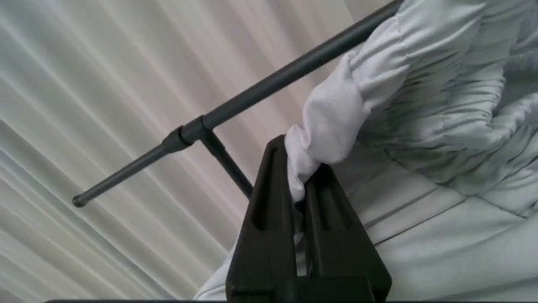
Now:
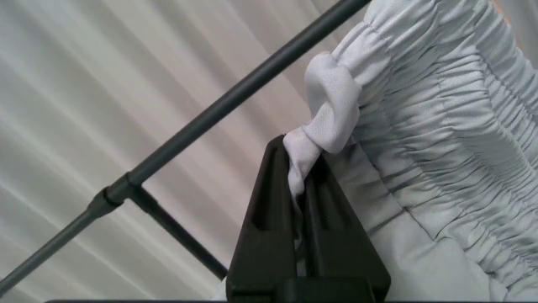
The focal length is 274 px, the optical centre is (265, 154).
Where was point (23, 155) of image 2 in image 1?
[106, 88]
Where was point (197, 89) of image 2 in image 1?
[269, 41]
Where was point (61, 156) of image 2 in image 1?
[137, 94]
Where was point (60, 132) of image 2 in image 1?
[137, 71]
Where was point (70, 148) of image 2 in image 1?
[144, 87]
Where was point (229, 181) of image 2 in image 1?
hidden
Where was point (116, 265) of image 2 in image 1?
[175, 197]
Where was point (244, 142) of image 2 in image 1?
[308, 102]
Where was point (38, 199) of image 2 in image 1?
[115, 129]
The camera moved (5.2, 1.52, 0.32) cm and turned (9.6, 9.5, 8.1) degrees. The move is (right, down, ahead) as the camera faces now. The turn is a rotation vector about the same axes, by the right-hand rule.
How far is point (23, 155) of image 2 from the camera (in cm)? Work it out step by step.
Match in image 1: (106, 88)
Lens distortion: small
With the camera's turn undone = (106, 88) rotated by (-9.6, -9.5, -8.1) degrees = (37, 159)
Shift in x = 37 − 23 = 14 px
Pixels from centre = 37 − 265 = -228 px
Depth = (focal length × move right − pixels from centre × move ahead) / shift = (274 × 5.2 − (-228) × 0.32) / 14 = (1424.8 − (-72.96)) / 14 = 1497.76 / 14 = 107.0 cm
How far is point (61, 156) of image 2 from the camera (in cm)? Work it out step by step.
Match in image 1: (137, 94)
Lens distortion: small
With the camera's turn undone = (137, 94) rotated by (-9.6, -9.5, -8.1) degrees = (75, 161)
Shift in x = 75 − 61 = 14 px
Pixels from centre = 75 − 265 = -190 px
Depth = (focal length × move right − pixels from centre × move ahead) / shift = (274 × 5.2 − (-190) × 0.32) / 14 = (1424.8 − (-60.8)) / 14 = 1485.6 / 14 = 106.1 cm
